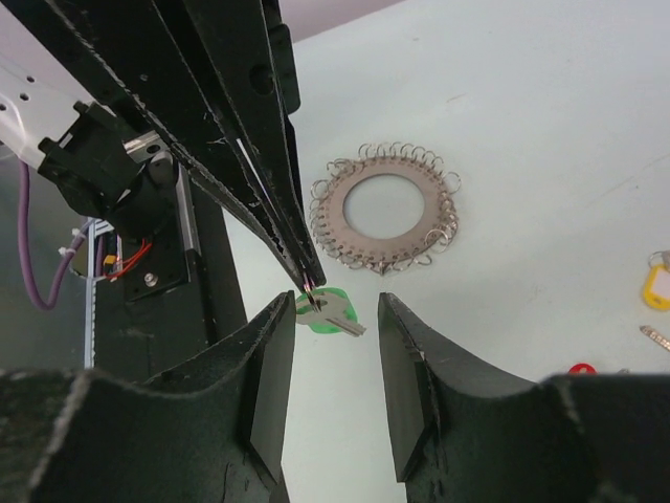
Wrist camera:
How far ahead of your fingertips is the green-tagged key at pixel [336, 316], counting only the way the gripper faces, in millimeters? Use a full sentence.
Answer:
The remaining forward travel before the fingers are even with the green-tagged key at pixel [336, 316] is 8 mm.
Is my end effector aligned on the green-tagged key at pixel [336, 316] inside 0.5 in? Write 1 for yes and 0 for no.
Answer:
0
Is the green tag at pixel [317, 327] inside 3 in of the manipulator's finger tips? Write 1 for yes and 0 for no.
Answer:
1
